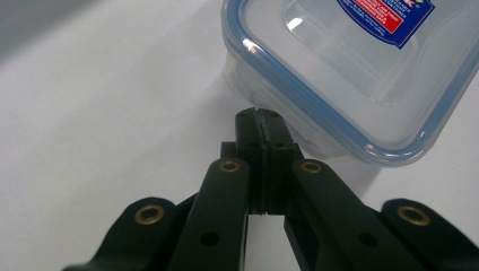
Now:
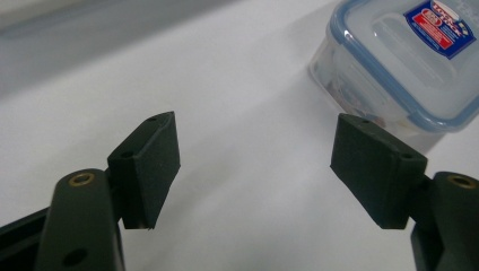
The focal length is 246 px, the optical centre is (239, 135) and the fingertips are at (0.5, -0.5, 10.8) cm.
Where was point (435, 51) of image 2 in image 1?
[379, 39]
